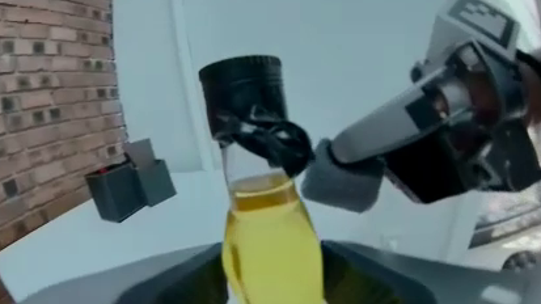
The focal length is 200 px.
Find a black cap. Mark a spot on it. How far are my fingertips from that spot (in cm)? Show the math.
Where the fingertips would meet: at (278, 236), depth ≈ 11.0 cm
Black cap: at (244, 93), depth ≈ 7.7 cm
Ahead = object depth - fingertip depth = 7.7 - 11.0 = -3.3 cm
Right of the fingertips ≈ -1.6 cm
Down from the fingertips ≈ -7.4 cm
Distance = √(ahead² + right² + down²) = √((-3.3)² + (-1.6)² + (-7.4)²) = 8.3 cm
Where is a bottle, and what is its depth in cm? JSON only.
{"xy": [274, 281], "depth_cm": 8.2}
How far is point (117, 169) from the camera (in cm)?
37.0
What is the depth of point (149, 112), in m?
0.688
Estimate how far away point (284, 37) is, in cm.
53.4
